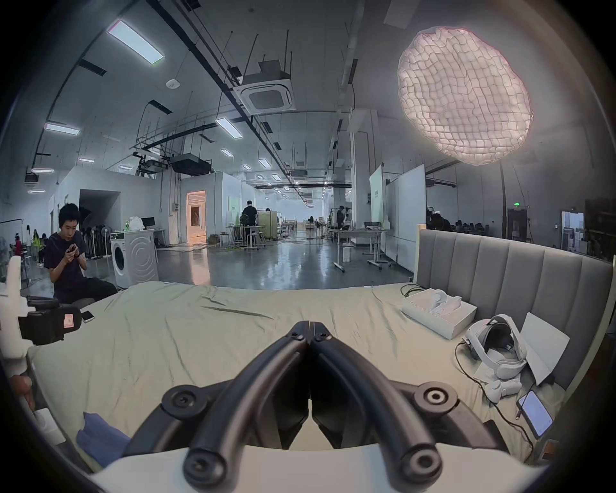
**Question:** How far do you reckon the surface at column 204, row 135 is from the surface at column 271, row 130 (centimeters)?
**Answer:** It comes to 267.9 cm.

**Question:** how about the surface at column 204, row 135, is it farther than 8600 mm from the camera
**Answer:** no

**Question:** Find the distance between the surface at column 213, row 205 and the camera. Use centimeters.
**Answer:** About 660.6 cm from the camera.

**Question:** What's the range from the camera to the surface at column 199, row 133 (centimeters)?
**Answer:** The depth is 531.7 cm.

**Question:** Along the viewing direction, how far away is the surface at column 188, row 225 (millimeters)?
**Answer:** Maybe 6628 mm.

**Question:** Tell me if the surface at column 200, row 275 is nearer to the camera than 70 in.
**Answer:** no

